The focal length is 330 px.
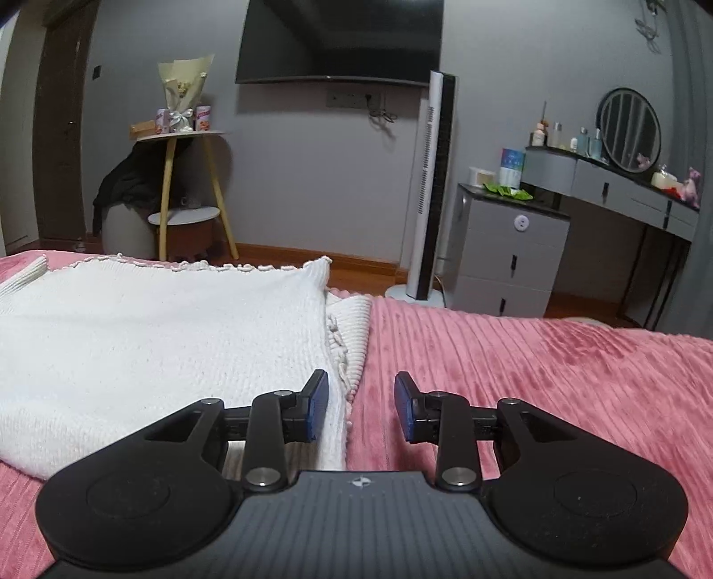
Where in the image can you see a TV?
[338,40]

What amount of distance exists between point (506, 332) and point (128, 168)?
1.893 meters

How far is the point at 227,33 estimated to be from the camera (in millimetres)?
1254

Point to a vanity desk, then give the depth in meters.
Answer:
(632, 191), 0.963 meters

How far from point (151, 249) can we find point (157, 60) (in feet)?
3.945

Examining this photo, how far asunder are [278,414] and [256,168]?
5.806ft

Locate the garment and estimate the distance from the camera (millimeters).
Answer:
[156,338], 211 millimeters

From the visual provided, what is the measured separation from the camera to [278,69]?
4.152ft

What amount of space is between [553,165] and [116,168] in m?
2.127

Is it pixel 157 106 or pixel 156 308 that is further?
pixel 157 106

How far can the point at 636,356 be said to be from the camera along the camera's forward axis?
25.2 centimetres

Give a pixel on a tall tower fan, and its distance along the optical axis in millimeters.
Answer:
(430, 187), 1254 millimeters

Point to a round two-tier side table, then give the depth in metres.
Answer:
(184, 217), 1.441 metres

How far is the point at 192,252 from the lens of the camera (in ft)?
5.282

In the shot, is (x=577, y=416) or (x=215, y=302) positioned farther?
(x=215, y=302)

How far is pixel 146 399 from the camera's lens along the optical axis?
0.160 meters

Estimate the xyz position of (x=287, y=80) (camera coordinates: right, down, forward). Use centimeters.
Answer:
(-35.8, -104.0, 129.8)

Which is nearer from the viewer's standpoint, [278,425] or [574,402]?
[278,425]

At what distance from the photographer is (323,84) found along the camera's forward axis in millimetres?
1376

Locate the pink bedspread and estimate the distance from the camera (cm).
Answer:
(556,382), 22.2 cm

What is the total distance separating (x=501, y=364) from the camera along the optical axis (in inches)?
9.66

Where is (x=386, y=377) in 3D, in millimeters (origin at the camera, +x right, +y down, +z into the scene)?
(16, 53, 221)

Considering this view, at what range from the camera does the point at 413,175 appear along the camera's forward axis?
152.1cm
